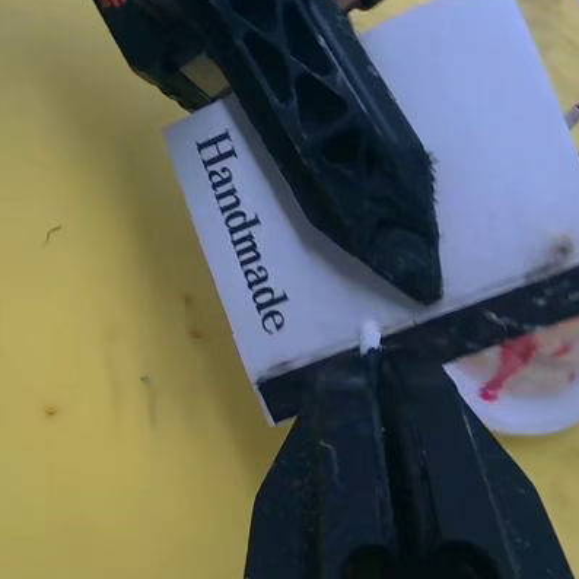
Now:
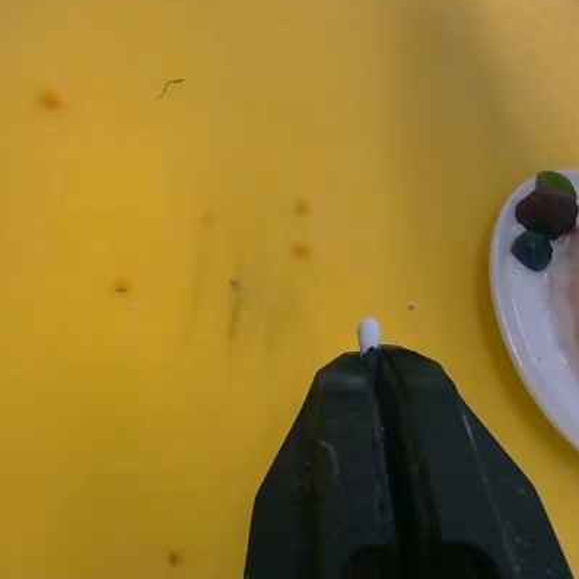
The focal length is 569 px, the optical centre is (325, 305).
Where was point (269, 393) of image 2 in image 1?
[196, 458]
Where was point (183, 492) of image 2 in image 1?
[143, 560]
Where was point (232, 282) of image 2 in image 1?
[143, 378]
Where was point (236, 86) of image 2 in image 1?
[108, 218]
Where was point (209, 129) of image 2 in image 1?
[93, 260]
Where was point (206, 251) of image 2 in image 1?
[114, 360]
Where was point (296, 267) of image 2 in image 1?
[194, 349]
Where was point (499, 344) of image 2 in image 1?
hidden
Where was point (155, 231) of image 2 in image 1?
[68, 357]
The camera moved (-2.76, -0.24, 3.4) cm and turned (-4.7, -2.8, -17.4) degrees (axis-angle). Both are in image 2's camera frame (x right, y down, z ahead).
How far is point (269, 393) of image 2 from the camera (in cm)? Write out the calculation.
In image 1: (196, 458)
Lens distortion: small
With the camera's turn undone = (196, 458) rotated by (4.7, 2.8, 17.4) degrees = (195, 368)
Disparity in x = 195 - 269 = -74 px
Pixels from centre = 195 - 325 = -130 px
Depth = (focal length × move right - pixels from centre × move ahead) / disparity = (569 × (-2.76) - (-130) × 3.4) / (-74) = (-1570.44 - (-442)) / (-74) = -1128.44 / (-74) = 15.2 cm
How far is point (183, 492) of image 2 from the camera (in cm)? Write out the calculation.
In image 1: (143, 560)
Lens distortion: small
With the camera's turn undone = (143, 560) rotated by (4.7, 2.8, 17.4) degrees = (120, 445)
Disparity in x = 120 - 183 = -63 px
Pixels from centre = 120 - 325 = -205 px
Depth = (focal length × move right - pixels from centre × move ahead) / disparity = (569 × (-2.76) - (-205) × 3.4) / (-63) = (-1570.44 - (-697)) / (-63) = -873.44 / (-63) = 13.9 cm
